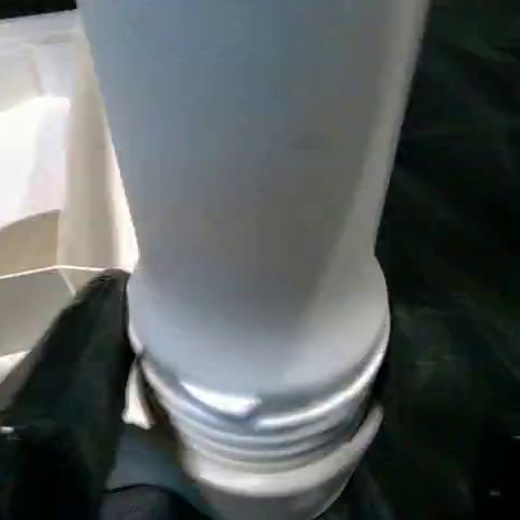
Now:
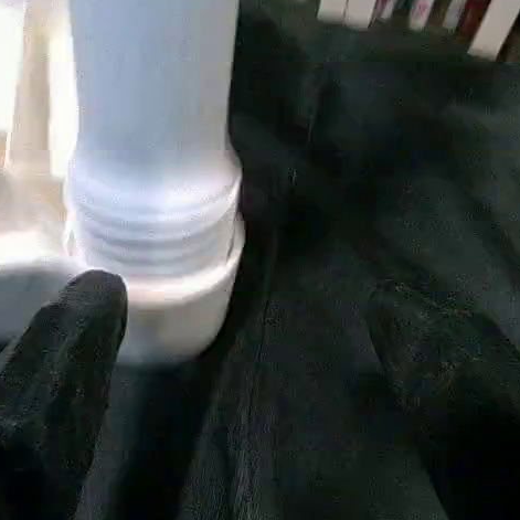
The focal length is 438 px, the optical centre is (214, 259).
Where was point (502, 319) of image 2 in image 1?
out of view
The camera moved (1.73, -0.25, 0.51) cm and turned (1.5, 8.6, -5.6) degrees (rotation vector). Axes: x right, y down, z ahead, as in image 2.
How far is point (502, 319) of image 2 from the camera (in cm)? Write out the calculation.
Same point in image 1: out of view, so can't triangulate
Depth: about 18.5 cm
